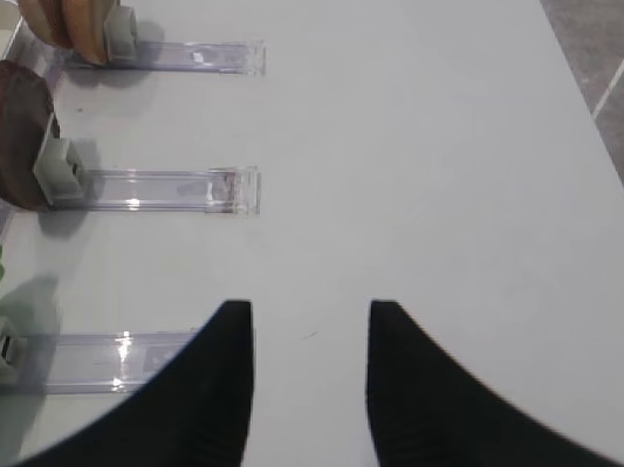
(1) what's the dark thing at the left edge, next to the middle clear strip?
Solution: It's a dark brown round piece that looks like a toy burger patty, standing on its edge.
(2) the depth at the bare table near (425, 132), in mm? Number only.
Solution: 426
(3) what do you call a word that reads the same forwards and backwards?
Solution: It's called a palindrome.
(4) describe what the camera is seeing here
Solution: A mostly empty white tabletop with clear plastic strips on the left, brown and tan toy-food-like pieces standing at their ends, and two dark gripper fingers at the bottom.
(5) quick q: the patty near (14, 132) under 700 millimeters from the cam?
Solution: Yes.
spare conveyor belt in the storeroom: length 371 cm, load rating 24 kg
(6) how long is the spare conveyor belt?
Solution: The spare conveyor belt is 371 cm long.
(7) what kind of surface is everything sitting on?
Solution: It's all on a smooth, white tabletop.
(8) What's the distance from my viewpoint to the point at (574, 327), in mm? Number only.
Solution: 339
(9) From the camera, how far is the point at (502, 359), in mm? Number only.
Solution: 320
